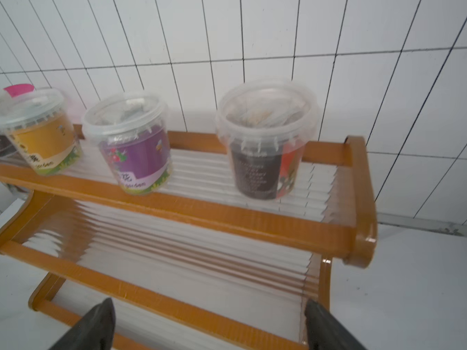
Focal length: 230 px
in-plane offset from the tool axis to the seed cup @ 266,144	right: 3 centimeters; up: 4 centimeters
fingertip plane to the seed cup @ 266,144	7 centimeters
